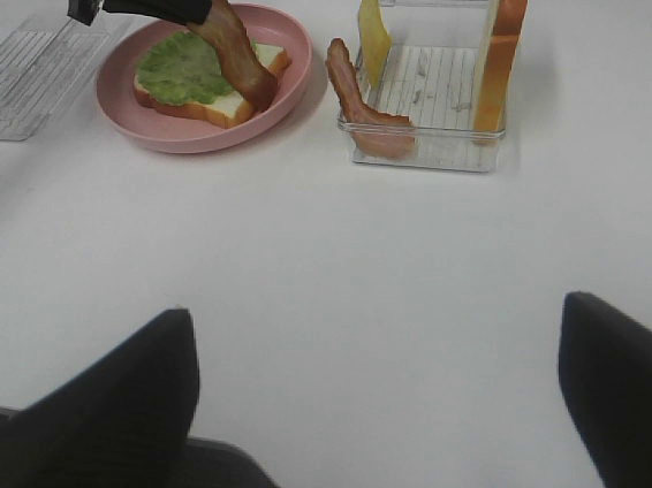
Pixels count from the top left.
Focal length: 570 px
Input: Sideways move to line up with the plate at (173, 134), please. Report lengths in centimeters. Round it. If something is missing from the image, reply "not visible".
Output: 17 centimetres left.
